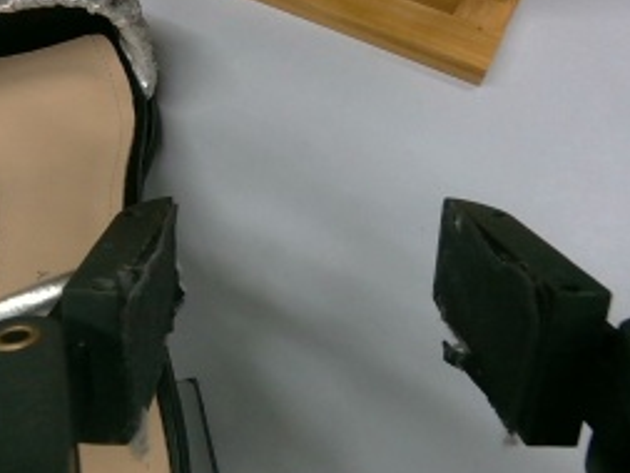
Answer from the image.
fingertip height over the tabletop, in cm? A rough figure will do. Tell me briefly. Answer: I'd estimate 7 centimeters.
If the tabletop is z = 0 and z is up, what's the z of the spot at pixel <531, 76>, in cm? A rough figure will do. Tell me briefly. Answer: Its height is 0 centimeters.
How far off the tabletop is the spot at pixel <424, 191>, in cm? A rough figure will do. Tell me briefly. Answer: It's 0 centimeters up.
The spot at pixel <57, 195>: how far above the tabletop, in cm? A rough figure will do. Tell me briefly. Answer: Its height is 3 centimeters.
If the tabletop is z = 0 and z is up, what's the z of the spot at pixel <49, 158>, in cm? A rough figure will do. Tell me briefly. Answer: It's 2 centimeters up.
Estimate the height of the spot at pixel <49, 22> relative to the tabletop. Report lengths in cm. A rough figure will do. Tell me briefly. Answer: Its height is 2 centimeters.
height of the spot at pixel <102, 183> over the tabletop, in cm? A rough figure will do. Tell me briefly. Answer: It's 3 centimeters up.
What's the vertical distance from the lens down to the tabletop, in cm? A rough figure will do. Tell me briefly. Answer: The camera is at 17 centimeters.
